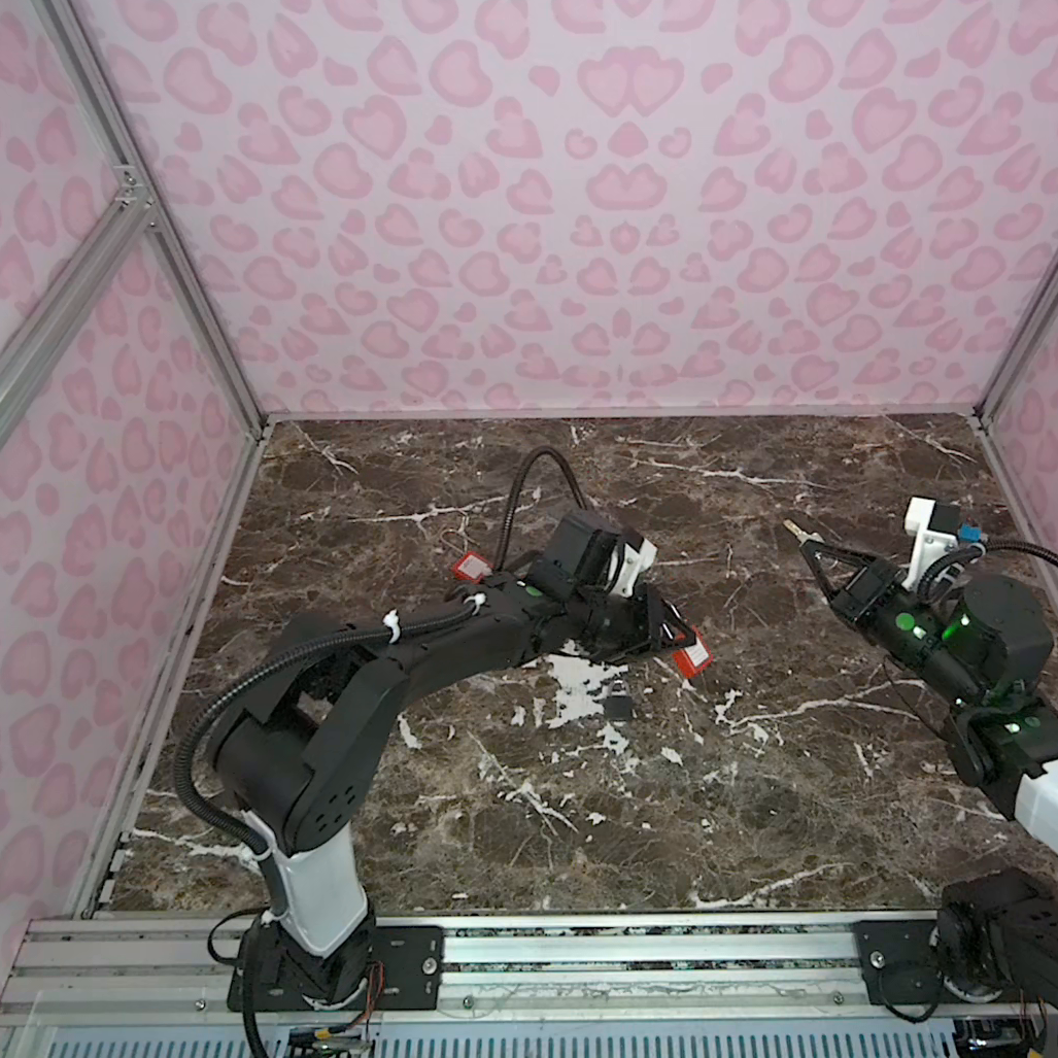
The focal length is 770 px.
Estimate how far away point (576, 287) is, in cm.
109.8
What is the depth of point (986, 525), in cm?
109.6
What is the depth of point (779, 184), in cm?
98.2
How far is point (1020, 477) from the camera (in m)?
1.204
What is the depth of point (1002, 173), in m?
0.964
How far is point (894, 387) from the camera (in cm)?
123.8
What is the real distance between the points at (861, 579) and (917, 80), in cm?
59.2
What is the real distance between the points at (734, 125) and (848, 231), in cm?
22.0
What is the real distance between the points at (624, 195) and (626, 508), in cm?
42.6
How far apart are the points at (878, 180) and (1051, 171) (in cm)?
21.1
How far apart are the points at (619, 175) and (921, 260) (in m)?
0.437
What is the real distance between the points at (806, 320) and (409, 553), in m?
0.666
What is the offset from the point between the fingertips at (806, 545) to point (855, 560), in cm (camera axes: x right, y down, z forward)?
3.4, 1.1, -4.4
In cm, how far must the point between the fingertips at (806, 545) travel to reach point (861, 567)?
6.4
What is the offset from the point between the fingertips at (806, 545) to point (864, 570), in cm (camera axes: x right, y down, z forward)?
3.8, 1.8, -5.5
